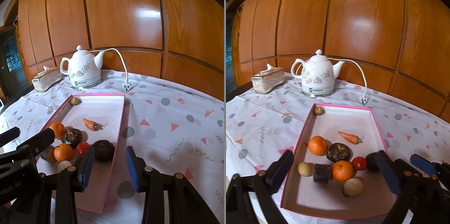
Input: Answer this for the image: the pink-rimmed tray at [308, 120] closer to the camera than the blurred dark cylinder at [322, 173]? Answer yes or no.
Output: no
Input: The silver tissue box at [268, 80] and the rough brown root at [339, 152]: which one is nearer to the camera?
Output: the rough brown root
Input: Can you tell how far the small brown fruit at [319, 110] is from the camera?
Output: roughly 31.7 cm
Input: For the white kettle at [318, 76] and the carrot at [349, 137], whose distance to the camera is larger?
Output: the white kettle
